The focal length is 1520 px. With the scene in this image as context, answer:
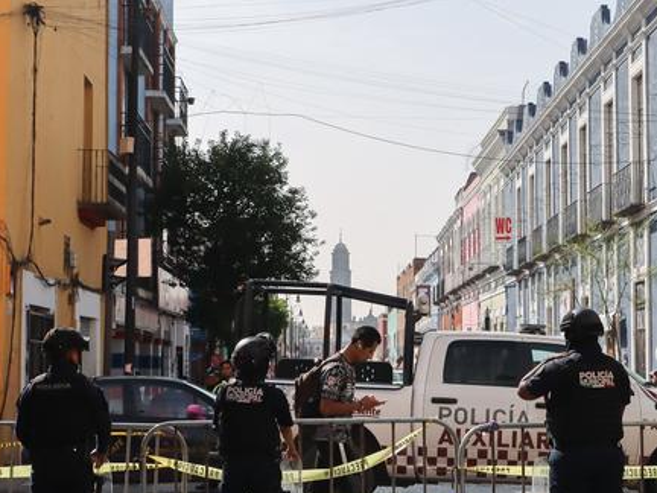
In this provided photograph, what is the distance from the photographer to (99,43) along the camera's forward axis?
31706 millimetres

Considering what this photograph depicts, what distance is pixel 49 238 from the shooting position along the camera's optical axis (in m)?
25.5

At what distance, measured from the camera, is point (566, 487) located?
8824 millimetres

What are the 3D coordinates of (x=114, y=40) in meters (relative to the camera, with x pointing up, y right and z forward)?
(4.72, -4.88, 35.39)

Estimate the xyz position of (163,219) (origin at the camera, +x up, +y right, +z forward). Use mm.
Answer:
(710, -4391, 41178)

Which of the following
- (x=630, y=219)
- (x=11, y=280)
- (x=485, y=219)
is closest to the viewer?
(x=11, y=280)

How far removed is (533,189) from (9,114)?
29685 mm

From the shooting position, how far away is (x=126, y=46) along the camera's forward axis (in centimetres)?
3698

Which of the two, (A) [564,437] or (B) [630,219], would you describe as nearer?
(A) [564,437]

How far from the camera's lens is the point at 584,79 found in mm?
39204

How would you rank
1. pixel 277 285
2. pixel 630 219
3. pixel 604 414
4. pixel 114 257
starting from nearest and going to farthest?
pixel 604 414, pixel 277 285, pixel 114 257, pixel 630 219

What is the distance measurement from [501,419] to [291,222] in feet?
89.2

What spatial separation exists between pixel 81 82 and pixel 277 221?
12334mm

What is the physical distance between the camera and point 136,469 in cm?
1194

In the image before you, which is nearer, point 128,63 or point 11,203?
point 11,203

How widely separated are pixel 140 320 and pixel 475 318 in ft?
93.4

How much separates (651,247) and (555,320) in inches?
527

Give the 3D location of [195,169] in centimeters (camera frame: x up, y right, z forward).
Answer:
(206, -355, 4121)

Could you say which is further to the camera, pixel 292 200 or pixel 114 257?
pixel 292 200

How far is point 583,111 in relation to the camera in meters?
39.9

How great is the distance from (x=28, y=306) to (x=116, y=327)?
37.9 ft

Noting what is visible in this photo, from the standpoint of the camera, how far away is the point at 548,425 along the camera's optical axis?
9.02m

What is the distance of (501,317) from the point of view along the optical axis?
185 feet
